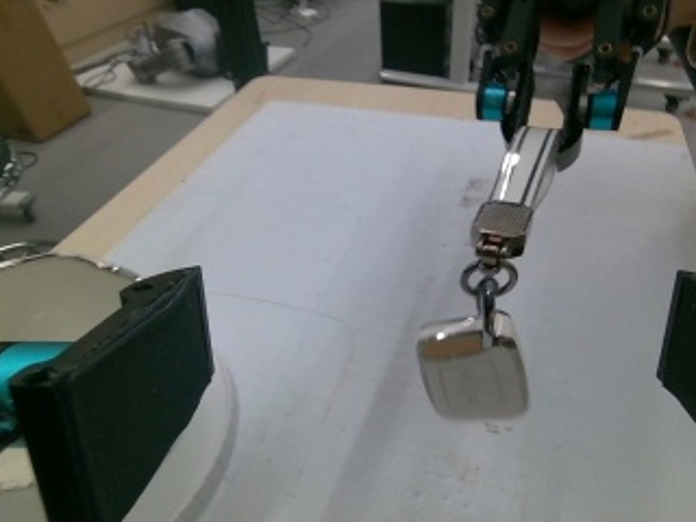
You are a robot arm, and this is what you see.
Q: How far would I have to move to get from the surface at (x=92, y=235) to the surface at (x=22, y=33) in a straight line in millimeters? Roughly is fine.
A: 1997 millimeters
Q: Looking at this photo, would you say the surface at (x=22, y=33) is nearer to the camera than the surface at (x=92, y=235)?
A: no
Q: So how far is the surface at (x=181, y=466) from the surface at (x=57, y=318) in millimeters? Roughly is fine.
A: 107 millimeters
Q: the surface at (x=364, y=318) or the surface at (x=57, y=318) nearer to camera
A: the surface at (x=57, y=318)
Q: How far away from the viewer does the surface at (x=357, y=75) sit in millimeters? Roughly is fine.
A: 2378 millimeters
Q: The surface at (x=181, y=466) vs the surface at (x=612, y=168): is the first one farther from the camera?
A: no
